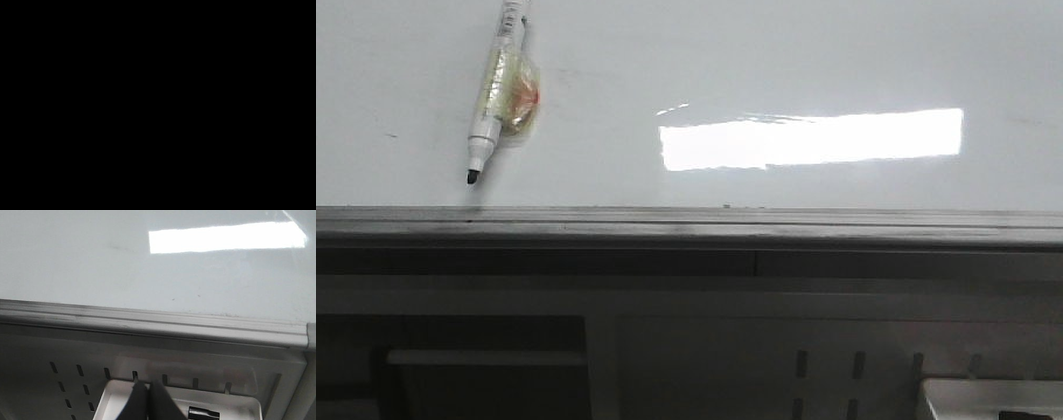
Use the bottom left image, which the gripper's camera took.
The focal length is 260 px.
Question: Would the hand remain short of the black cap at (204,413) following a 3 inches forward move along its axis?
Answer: Yes

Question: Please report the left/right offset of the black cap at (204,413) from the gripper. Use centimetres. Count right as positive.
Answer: +7.1

